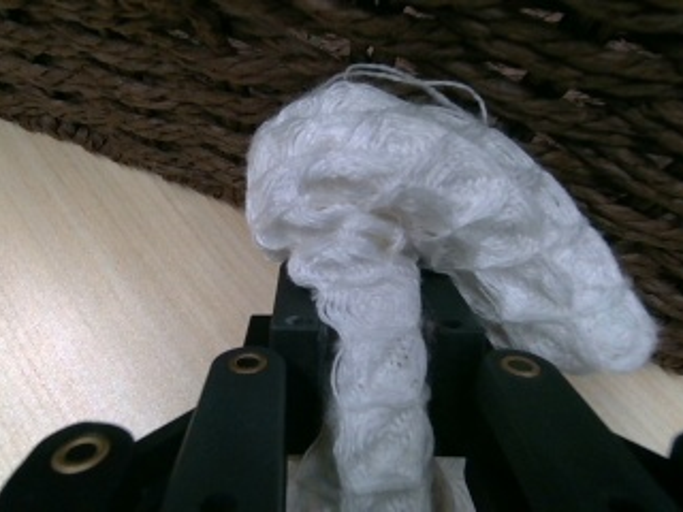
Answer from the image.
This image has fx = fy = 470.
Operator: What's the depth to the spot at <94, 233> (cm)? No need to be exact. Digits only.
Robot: 13
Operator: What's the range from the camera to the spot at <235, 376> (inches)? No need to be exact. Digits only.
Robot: 3
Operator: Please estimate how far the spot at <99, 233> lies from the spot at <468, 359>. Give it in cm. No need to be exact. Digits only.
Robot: 10
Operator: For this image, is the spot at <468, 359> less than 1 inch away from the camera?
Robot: nope
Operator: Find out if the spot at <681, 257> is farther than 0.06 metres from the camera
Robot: yep
